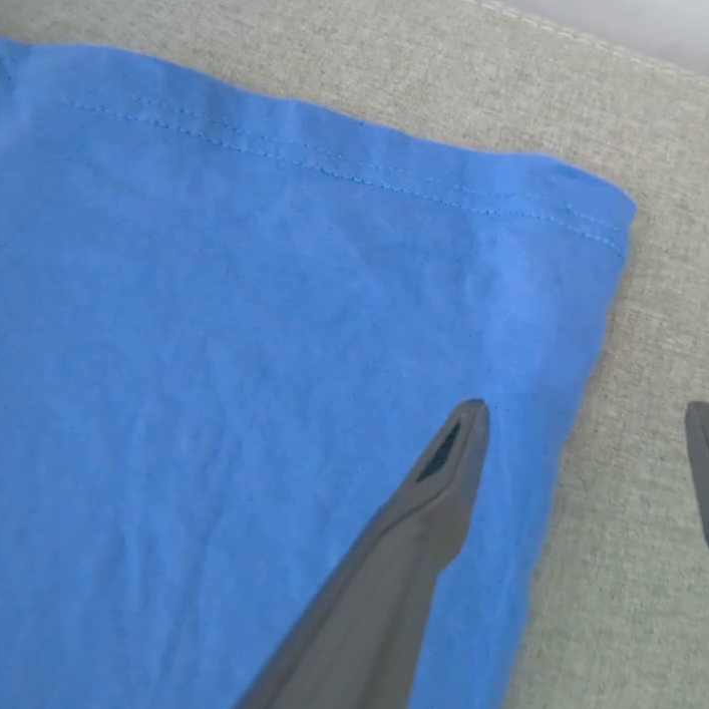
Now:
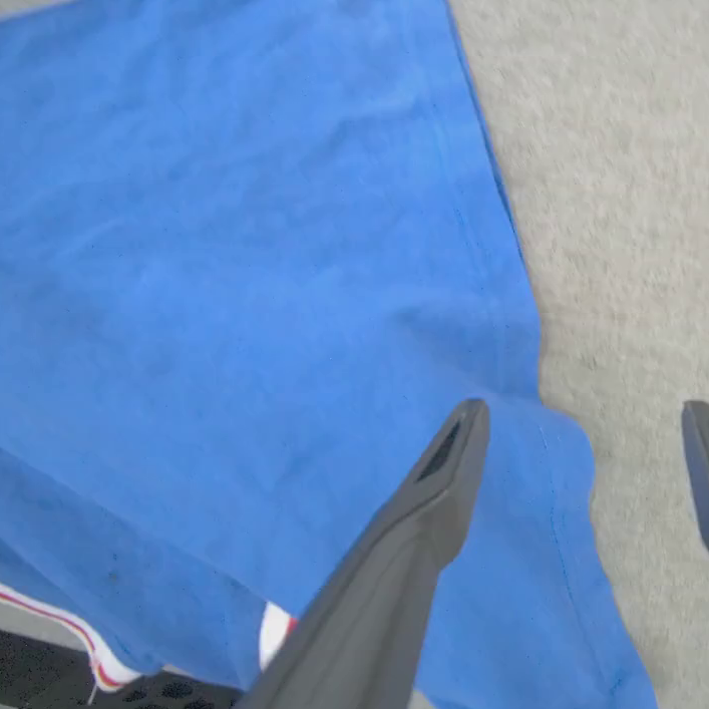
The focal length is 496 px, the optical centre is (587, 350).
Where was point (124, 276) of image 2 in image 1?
out of view
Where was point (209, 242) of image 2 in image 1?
out of view
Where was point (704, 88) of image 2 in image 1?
out of view
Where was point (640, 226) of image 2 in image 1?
out of view
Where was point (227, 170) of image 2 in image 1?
out of view
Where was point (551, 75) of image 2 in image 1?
out of view
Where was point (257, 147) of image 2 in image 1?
out of view
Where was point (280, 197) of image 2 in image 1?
out of view
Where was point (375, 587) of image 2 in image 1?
on the gripper
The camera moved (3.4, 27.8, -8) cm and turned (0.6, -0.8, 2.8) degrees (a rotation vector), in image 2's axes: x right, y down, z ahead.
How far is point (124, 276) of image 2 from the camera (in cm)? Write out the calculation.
Same point in image 1: out of view, so can't triangulate
Depth: about 17.7 cm
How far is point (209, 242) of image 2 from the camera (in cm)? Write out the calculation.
Same point in image 1: out of view, so can't triangulate
Depth: about 17.8 cm
